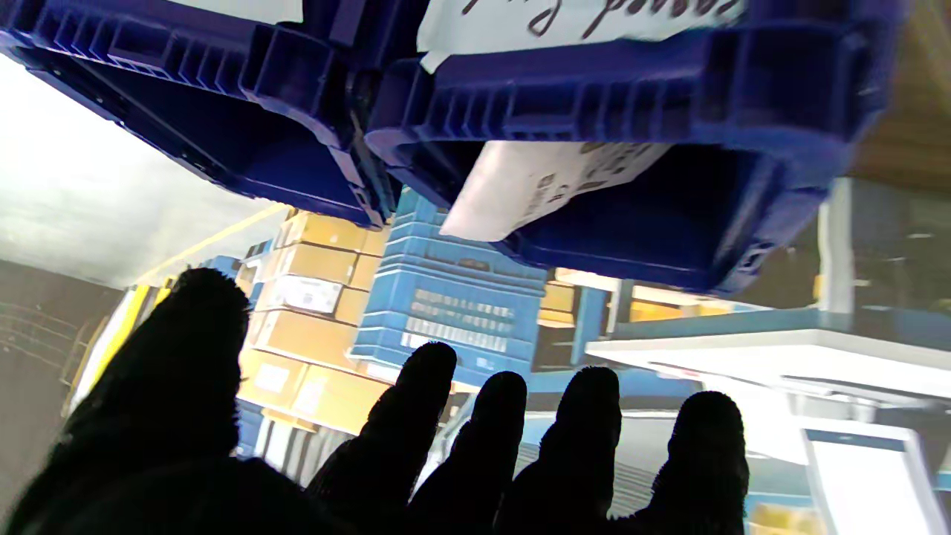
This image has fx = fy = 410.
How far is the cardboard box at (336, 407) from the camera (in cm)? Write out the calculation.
Real size ≈ 6.0 cm
Opposite edges: (331, 428), (346, 373)
Apparent size = √((346 − 331)² + (428 − 373)²) = 57 px
Depth = focal length × real size / apparent size = 410 × 6.0 / 57 = 43.2 cm
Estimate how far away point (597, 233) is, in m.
0.39
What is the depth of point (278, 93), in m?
0.20
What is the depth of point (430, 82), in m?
0.19
